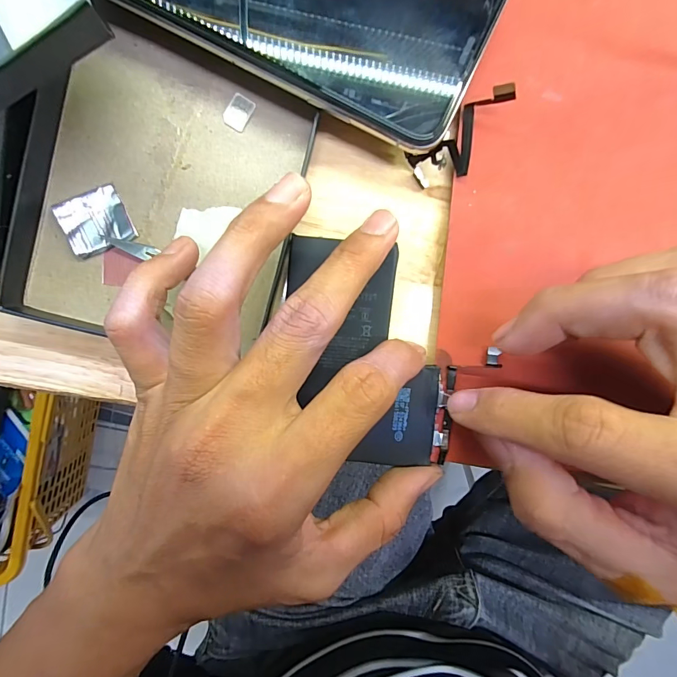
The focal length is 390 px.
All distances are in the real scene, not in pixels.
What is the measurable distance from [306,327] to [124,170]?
0.102 metres

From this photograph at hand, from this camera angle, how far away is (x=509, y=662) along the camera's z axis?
11.16 inches

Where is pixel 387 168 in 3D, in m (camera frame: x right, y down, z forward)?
(0.020, -0.070, 0.160)

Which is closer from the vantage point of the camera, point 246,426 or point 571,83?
point 246,426

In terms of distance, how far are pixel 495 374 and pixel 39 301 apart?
187 millimetres

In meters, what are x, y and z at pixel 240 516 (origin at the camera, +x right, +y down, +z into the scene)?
(-0.027, 0.049, 0.108)

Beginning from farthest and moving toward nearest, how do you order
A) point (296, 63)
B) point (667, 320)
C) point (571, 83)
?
point (571, 83) > point (296, 63) > point (667, 320)

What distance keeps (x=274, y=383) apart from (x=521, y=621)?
13.91 inches

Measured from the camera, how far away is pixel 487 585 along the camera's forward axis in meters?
0.330

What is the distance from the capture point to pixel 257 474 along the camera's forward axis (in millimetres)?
110

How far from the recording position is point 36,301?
156 millimetres

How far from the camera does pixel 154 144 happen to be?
0.154 metres

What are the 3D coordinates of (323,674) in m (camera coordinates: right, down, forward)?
(-0.011, 0.234, 0.272)

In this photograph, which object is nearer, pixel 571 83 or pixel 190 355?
pixel 190 355

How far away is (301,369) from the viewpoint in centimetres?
12.5

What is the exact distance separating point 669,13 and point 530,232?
0.098m

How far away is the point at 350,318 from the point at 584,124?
0.121 m

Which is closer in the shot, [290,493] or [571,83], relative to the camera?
[290,493]

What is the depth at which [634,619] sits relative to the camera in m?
0.347

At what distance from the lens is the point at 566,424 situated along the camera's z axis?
4.38 inches

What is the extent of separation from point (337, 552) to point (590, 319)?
0.376 ft

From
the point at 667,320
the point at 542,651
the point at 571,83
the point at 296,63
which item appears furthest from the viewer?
the point at 542,651

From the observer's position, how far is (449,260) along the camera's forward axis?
0.159m
